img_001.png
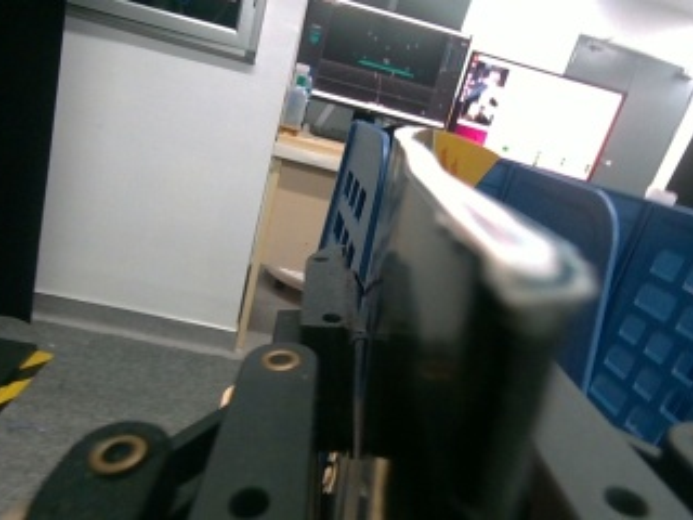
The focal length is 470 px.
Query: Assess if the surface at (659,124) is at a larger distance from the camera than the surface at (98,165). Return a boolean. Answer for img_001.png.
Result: true
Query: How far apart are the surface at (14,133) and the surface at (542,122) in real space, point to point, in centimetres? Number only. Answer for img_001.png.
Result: 171
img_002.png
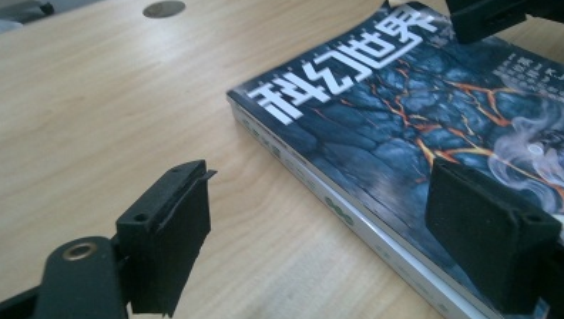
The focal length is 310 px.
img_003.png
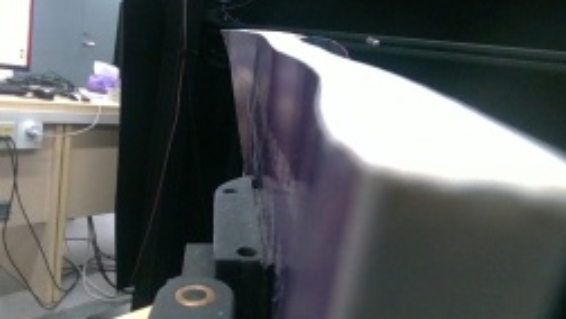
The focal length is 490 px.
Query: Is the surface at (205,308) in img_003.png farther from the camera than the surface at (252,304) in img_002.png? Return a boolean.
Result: false
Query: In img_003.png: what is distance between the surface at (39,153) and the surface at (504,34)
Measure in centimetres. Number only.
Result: 135
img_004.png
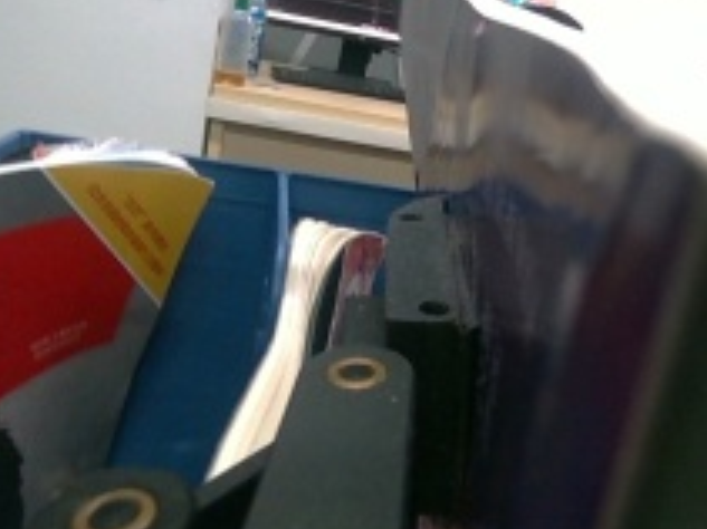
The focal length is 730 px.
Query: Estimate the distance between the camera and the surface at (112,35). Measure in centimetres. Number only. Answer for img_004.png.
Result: 132
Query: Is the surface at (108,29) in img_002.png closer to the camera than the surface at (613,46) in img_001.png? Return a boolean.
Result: true
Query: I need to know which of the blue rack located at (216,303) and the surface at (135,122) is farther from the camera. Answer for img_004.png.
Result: surface at (135,122)
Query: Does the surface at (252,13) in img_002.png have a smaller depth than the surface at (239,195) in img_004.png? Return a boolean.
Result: false
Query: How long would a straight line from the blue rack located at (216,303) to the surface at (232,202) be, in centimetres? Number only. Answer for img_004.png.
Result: 4
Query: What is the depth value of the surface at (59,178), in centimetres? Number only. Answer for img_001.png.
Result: 132
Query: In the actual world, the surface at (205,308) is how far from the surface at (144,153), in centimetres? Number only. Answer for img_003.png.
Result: 153
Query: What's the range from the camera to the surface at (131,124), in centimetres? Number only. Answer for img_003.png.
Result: 149
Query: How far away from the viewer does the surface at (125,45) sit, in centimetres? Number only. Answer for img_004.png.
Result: 133
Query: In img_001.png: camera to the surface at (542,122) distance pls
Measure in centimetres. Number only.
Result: 181
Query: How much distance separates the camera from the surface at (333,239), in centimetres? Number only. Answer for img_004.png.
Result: 23
